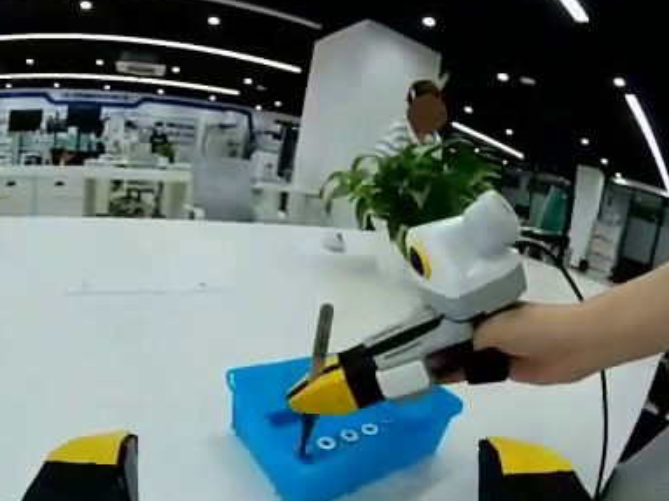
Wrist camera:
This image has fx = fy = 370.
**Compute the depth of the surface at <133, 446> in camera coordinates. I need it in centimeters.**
About 9.2 centimeters from the camera.

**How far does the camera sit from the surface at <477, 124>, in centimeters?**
Its depth is about 465.2 centimeters.

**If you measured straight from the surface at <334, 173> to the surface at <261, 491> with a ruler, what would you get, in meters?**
Looks like 0.731 meters.

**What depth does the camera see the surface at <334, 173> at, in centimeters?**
Close to 85.5 centimeters.

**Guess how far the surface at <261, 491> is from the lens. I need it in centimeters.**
Somewhere near 21.5 centimeters.

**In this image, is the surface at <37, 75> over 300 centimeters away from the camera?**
Yes.

